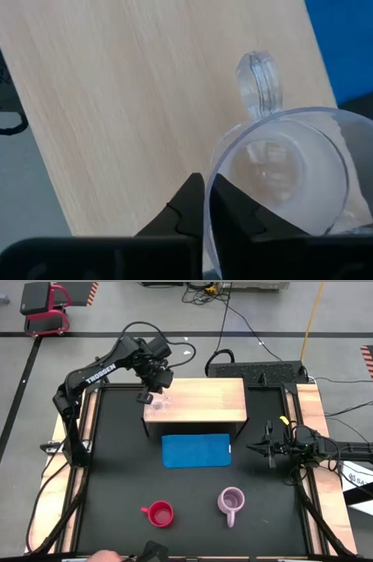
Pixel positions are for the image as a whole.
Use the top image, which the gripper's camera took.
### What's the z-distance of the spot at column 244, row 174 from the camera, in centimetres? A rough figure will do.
15cm

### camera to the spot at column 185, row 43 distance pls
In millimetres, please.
154mm

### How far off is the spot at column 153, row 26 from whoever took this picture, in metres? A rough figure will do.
0.15m

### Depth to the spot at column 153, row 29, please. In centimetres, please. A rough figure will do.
16cm

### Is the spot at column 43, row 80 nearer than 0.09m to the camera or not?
No

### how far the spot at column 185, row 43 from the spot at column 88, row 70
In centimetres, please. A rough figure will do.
6cm

